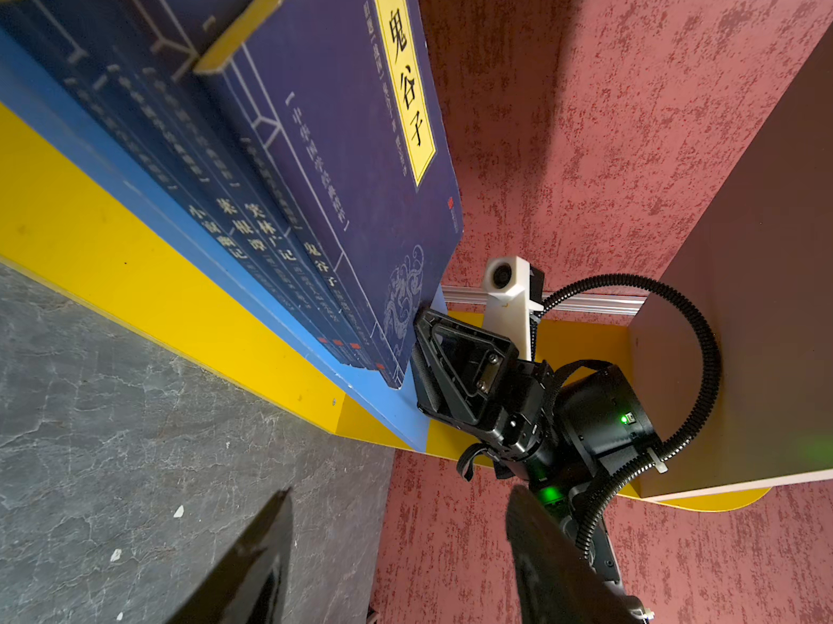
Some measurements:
- how far till the fingertips are even with the book at pixel (314, 72)
[A] 2 cm
[B] 4 cm
[C] 1 cm
[D] 6 cm
- [D]
- How far are the fingers' ends from the yellow label at pixel (410, 90)?
[A] 15 cm
[B] 29 cm
- [A]
- In the camera's picture, would you move the gripper up or down to point at the book at pixel (314, 72)?
[A] down
[B] up
- [B]
- L/R offset to the book at pixel (314, 72) from the tips?
[A] 2 cm left
[B] 2 cm right
- [A]
